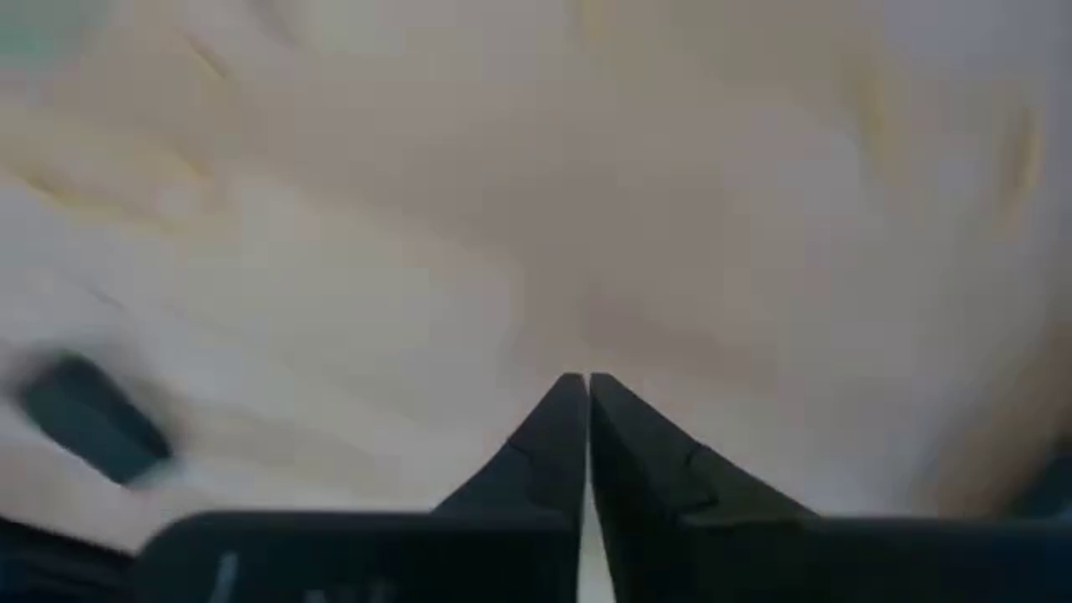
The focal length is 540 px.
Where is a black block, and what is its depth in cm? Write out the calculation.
Position in the image: (92, 416)
Edge pixels: (35, 364), (147, 475)
Apparent span = √((147 - 35)² + (475 - 364)²) = 158 px
Physical span ≈ 5.8 cm
Depth = focal length · physical span / apparent span = 540 · 5.8 / 158 = 19.8 cm
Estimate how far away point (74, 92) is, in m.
0.177
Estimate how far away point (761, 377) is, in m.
0.201
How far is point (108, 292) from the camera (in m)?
0.202
